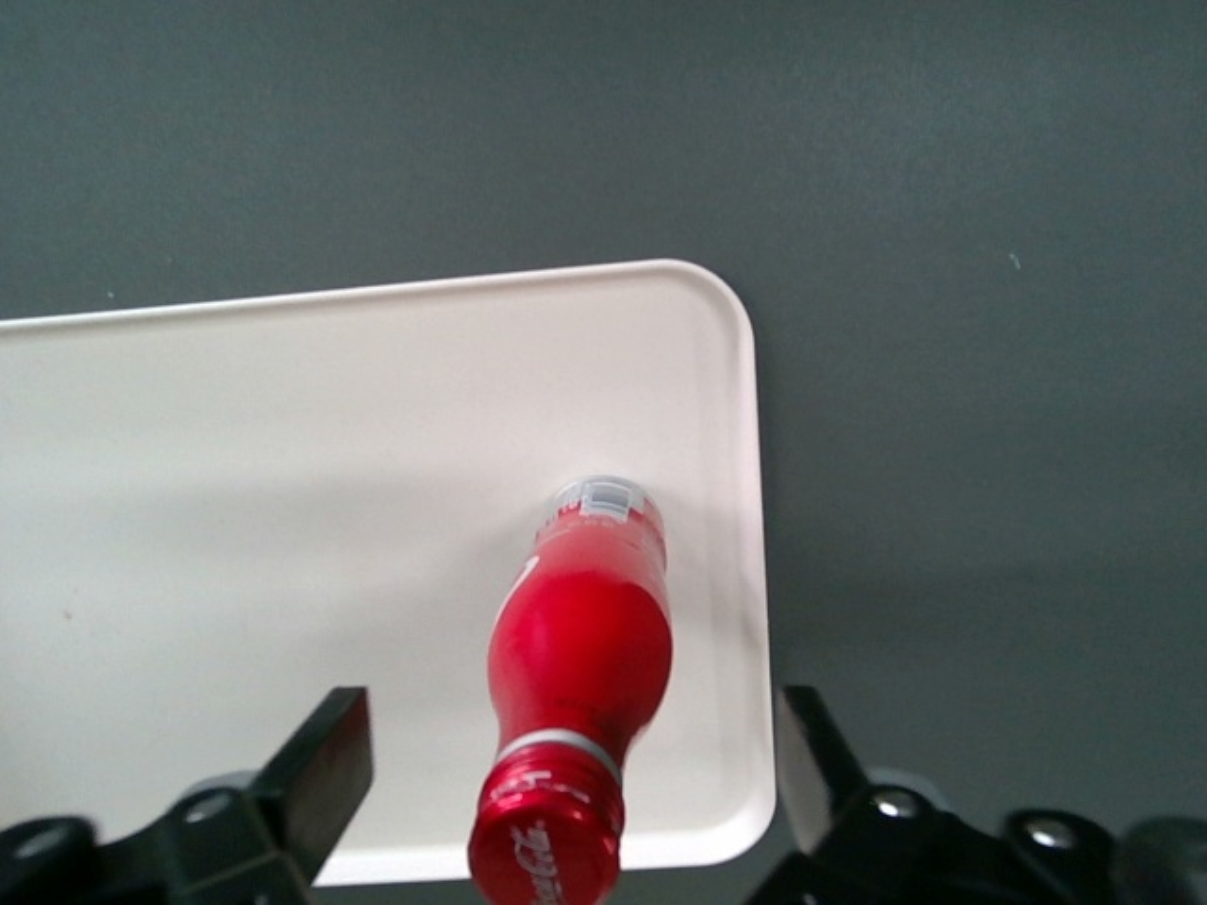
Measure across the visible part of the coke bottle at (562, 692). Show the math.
Actual span ≈ 4.1 cm
Edges: (488, 685), (661, 703)
Apparent span = √((661 − 488)² + (703 − 685)²) = 174 px
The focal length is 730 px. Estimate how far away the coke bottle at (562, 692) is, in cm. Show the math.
Distance = focal length × actual span / apparent span = 730 × 4.1 / 174 = 17.2 cm
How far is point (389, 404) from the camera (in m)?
0.30
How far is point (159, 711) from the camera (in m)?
0.33
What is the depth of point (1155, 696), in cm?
32.1
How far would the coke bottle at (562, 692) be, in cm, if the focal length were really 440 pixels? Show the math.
Distance = focal length × actual span / apparent span = 440 × 4.1 / 174 = 10.4 cm
